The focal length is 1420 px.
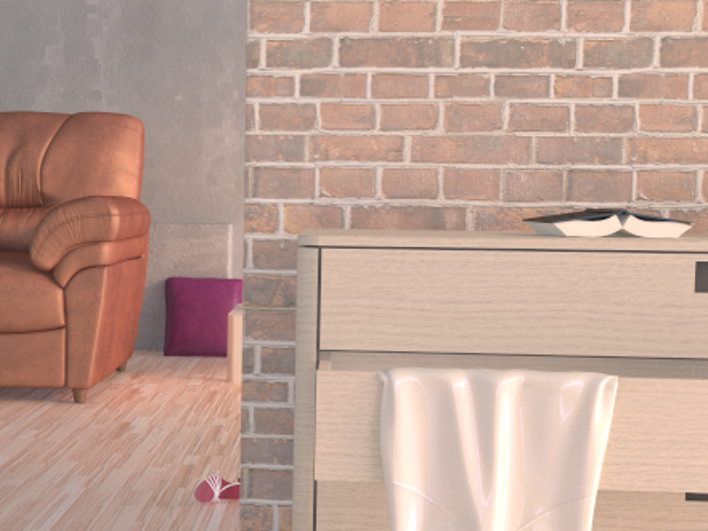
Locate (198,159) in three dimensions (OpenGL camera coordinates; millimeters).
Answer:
(-667, 454, -6088)

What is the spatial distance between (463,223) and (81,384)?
7.32 feet

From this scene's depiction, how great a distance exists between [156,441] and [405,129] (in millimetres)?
1622

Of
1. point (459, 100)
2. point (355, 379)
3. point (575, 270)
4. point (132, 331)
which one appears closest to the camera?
point (355, 379)

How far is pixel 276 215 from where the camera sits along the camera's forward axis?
2.45 meters

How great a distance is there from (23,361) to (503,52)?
7.91 feet

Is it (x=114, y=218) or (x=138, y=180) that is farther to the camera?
(x=138, y=180)

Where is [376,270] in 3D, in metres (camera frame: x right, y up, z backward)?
(0.03, -0.01, -2.00)

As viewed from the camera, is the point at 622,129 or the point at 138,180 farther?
the point at 138,180

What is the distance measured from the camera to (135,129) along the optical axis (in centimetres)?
519

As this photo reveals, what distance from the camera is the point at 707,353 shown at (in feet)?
6.58

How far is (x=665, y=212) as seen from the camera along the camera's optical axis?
2454mm

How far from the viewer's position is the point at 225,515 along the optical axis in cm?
293

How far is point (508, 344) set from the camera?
2006mm

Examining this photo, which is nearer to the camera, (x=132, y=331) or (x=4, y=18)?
(x=132, y=331)

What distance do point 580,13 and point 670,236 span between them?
0.50m

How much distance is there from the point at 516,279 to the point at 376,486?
0.35 metres

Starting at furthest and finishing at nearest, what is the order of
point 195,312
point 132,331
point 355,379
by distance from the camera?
point 195,312, point 132,331, point 355,379

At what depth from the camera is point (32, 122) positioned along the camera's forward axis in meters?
5.15

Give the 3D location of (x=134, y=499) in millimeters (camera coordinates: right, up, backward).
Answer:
(-477, -510, -3052)

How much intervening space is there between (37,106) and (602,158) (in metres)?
4.06

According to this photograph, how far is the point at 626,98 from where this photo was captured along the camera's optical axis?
96.2 inches

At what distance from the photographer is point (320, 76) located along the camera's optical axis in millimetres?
2439
